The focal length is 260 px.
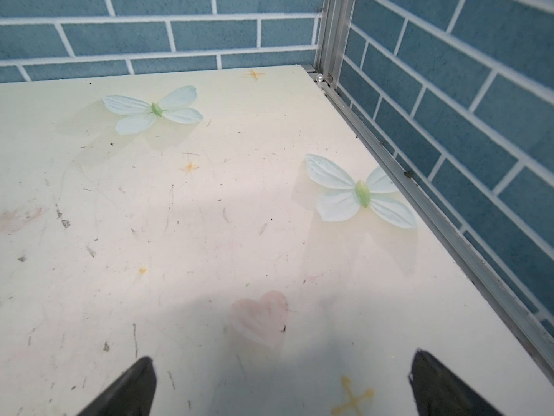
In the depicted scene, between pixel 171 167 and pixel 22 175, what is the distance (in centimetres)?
12.1

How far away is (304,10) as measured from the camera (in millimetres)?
400

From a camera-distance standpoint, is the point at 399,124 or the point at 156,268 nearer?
the point at 156,268

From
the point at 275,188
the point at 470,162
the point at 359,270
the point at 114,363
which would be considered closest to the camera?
the point at 114,363

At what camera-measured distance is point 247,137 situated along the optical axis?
11.11 inches

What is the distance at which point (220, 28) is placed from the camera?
0.381 meters

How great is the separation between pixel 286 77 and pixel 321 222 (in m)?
0.247

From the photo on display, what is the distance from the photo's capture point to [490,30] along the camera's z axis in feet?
0.723

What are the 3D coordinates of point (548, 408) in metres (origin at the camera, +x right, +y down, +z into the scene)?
(0.155, 0.106, 0.140)

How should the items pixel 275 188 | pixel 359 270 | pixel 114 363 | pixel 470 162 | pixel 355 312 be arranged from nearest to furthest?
pixel 114 363 → pixel 355 312 → pixel 359 270 → pixel 275 188 → pixel 470 162

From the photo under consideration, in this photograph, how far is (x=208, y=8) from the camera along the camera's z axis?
1.185ft

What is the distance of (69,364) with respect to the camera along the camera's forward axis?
0.457 ft

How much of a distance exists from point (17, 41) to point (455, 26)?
48.7 cm

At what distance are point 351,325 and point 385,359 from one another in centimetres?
2.5

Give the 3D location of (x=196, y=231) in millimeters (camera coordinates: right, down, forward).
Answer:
(-62, 18, 200)

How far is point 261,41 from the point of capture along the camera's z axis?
40.9cm

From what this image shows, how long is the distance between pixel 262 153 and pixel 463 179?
0.208 meters

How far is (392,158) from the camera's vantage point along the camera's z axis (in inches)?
13.61

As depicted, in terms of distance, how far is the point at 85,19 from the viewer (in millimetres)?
330

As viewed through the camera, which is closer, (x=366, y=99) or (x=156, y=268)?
(x=156, y=268)

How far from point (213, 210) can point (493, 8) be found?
0.905ft

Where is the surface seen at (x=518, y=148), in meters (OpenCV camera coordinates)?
(0.199, -0.046, 0.214)
